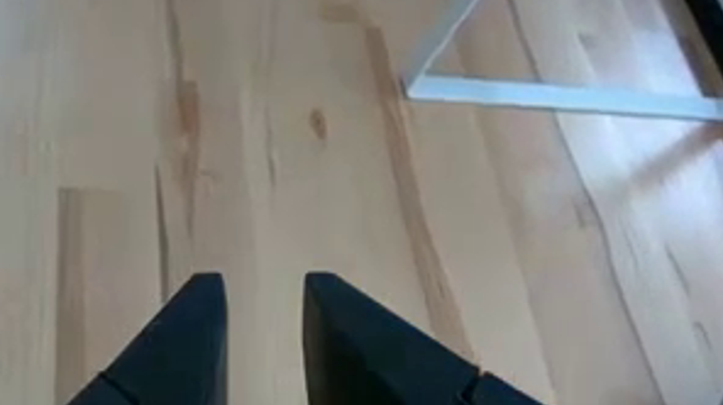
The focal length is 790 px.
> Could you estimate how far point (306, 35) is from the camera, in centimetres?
~42.8 centimetres.
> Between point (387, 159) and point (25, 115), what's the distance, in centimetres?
~17.7 centimetres.
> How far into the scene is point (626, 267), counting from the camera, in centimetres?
~43.2 centimetres.
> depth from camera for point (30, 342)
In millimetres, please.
~295 millimetres.
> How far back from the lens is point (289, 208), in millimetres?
~371 millimetres.
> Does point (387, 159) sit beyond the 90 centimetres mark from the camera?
No.
